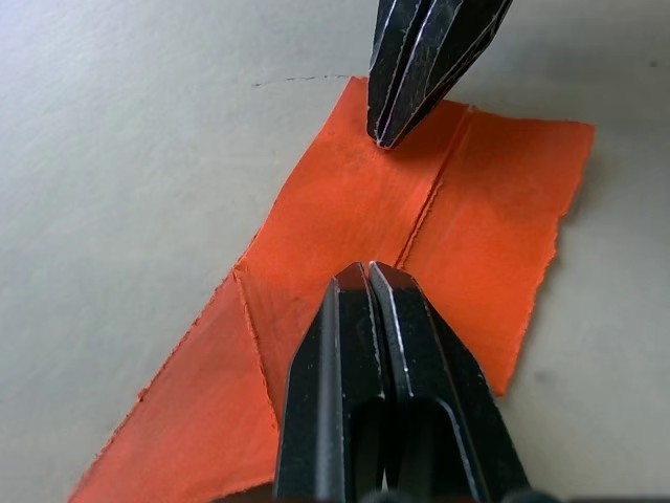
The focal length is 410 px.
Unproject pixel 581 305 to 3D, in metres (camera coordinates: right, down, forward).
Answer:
(0.061, 0.014, 0.101)

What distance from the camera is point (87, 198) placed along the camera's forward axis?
0.414ft

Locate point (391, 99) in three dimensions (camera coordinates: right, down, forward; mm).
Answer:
(16, -42, 114)

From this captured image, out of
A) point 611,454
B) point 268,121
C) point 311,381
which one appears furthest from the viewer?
point 268,121

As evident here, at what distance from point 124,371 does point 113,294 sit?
0.072 feet

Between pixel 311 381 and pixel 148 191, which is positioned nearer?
pixel 311 381

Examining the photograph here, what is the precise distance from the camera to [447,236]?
110 mm

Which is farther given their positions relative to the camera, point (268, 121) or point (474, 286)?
point (268, 121)

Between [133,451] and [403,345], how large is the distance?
6.8 cm

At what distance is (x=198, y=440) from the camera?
0.09 m

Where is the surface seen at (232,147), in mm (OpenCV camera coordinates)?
(-32, -32, 130)

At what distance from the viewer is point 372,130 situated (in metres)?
0.12

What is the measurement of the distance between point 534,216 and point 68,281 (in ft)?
0.42

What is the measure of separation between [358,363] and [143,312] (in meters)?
0.07

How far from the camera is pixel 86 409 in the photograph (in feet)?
0.32

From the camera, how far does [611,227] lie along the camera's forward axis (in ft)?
0.35

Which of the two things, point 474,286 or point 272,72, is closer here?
point 474,286

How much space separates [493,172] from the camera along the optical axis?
0.388ft

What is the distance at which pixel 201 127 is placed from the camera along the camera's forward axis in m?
0.14

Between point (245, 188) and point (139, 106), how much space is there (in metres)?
0.05

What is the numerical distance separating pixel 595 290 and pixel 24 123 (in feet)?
0.61

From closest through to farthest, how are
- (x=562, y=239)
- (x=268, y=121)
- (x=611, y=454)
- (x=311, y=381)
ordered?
(x=311, y=381) → (x=611, y=454) → (x=562, y=239) → (x=268, y=121)

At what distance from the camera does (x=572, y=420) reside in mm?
90
